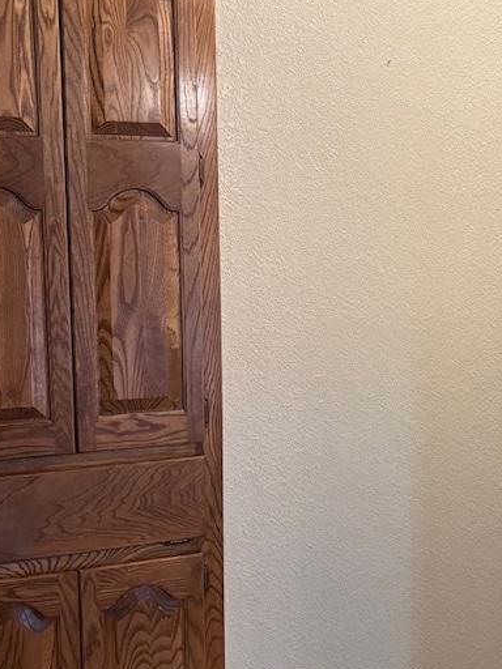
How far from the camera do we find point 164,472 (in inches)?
72.7

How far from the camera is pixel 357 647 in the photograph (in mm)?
2064

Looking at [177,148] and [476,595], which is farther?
[476,595]

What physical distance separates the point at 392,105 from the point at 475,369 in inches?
28.9

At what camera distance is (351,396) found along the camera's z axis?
78.9 inches

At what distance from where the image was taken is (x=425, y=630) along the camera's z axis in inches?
83.4

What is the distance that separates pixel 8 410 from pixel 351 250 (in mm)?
905

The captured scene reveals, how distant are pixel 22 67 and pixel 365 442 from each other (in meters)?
1.21

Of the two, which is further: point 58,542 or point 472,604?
point 472,604

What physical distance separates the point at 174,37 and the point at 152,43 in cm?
5

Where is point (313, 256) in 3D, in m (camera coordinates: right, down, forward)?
(0.16, -0.19, 1.94)

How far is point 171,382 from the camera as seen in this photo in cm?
184

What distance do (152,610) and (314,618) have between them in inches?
17.2

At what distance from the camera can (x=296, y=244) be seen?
1.92m

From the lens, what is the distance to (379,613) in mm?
2072

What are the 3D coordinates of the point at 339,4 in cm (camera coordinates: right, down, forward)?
(21, -80, 189)

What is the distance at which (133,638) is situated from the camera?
1.86 metres

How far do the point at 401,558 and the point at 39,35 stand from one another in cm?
156

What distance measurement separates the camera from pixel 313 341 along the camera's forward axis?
196 centimetres

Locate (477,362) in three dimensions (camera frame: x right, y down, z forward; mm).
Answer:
(619, 77, 2095)
